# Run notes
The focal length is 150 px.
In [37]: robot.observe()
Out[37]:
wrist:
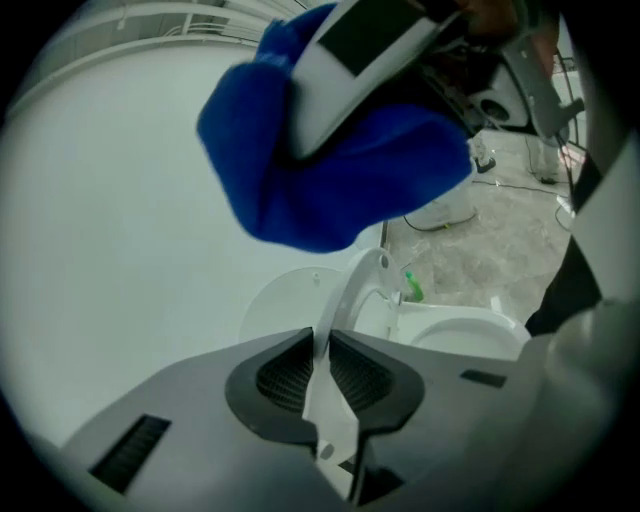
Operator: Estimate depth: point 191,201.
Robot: 15.4 inches.
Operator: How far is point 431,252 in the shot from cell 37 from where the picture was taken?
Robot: 38.1 inches.
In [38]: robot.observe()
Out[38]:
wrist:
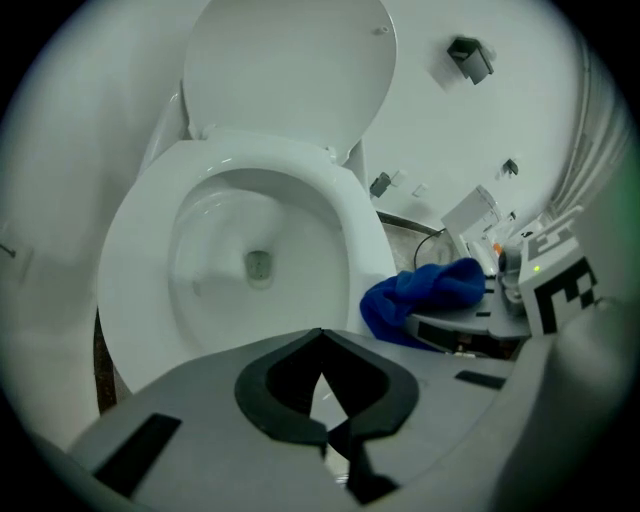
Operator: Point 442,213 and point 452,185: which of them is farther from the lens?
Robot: Point 442,213.
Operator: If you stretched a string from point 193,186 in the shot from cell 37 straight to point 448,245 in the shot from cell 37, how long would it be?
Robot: 57.1 inches.
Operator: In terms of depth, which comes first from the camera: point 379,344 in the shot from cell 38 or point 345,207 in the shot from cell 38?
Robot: Point 379,344 in the shot from cell 38.
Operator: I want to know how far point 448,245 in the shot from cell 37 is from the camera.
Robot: 35.1 inches.
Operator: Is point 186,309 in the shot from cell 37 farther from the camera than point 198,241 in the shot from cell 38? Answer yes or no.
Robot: Yes.
